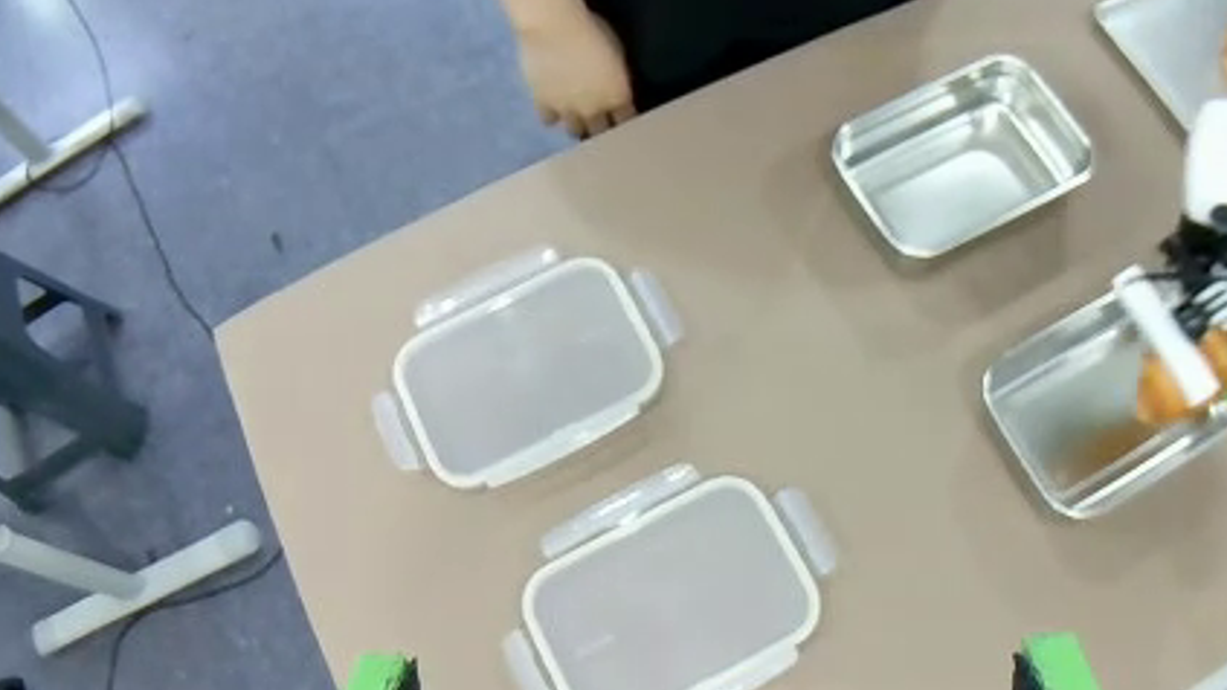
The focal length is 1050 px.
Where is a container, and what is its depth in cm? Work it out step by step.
Pixel: (671, 598)
Edge pixels: (517, 685), (816, 519)
Size in the image = √((816 − 517)² + (685 − 519)²) = 342 px
Actual size ≈ 23.8 cm
Distance = focal length × actual size ÷ size in the image = 1050 × 23.8 ÷ 342 = 73.1 cm
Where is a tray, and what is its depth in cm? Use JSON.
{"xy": [973, 149], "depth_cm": 82.8}
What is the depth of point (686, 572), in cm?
71.8
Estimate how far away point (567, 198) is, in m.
0.820
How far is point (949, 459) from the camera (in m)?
0.740
